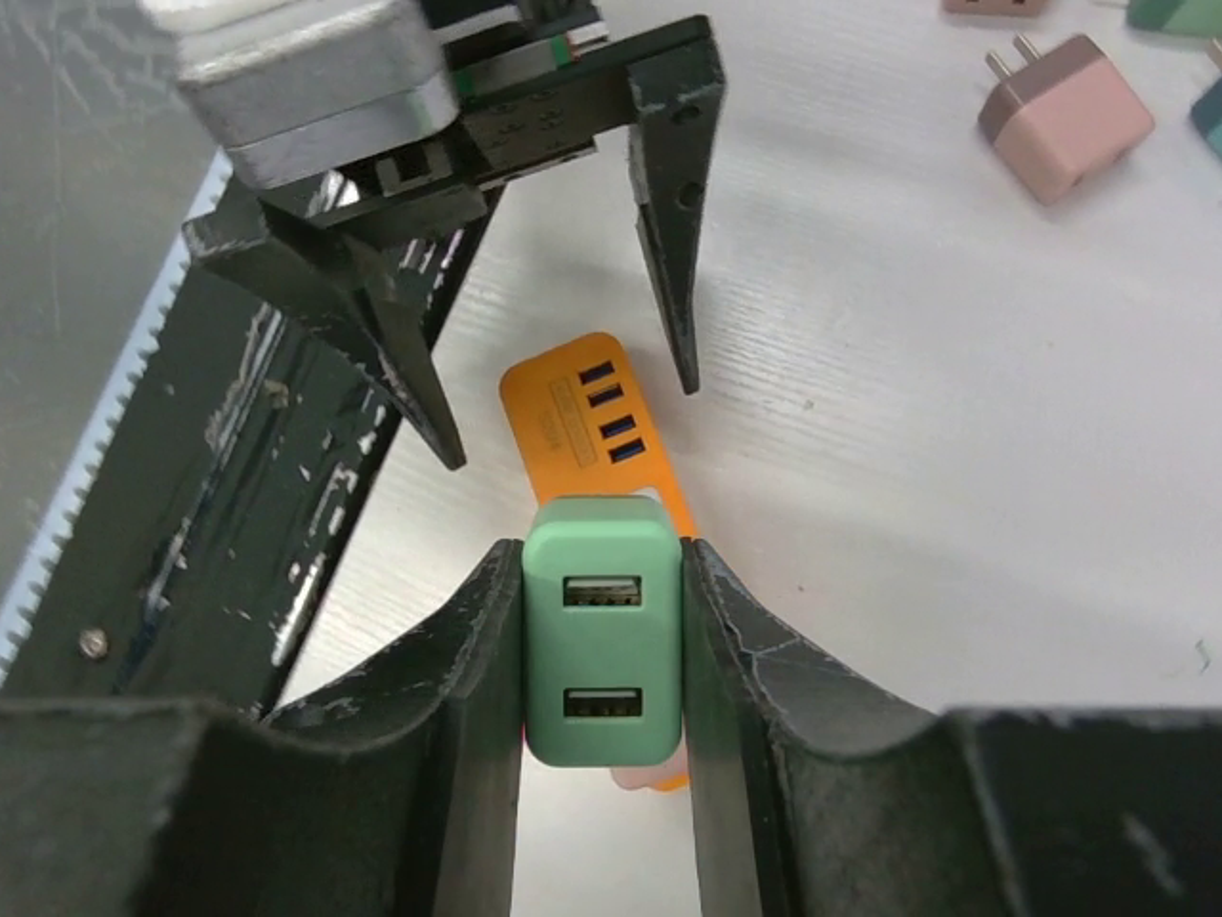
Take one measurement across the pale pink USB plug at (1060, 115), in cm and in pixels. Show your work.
Physical size ≈ 4.8 cm
Opposite edges: (1023, 67), (1102, 170)
Size in pixels = √((1102 - 1023)² + (170 - 67)²) = 130 px
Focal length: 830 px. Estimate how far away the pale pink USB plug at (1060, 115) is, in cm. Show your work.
Depth = focal length × physical size / size in pixels = 830 × 4.8 / 130 = 30.6 cm
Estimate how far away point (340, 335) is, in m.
0.24
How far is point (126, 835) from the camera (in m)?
0.03
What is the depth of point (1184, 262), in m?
0.30
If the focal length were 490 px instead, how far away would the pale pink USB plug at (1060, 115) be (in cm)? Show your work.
Depth = focal length × physical size / size in pixels = 490 × 4.8 / 130 = 18.1 cm
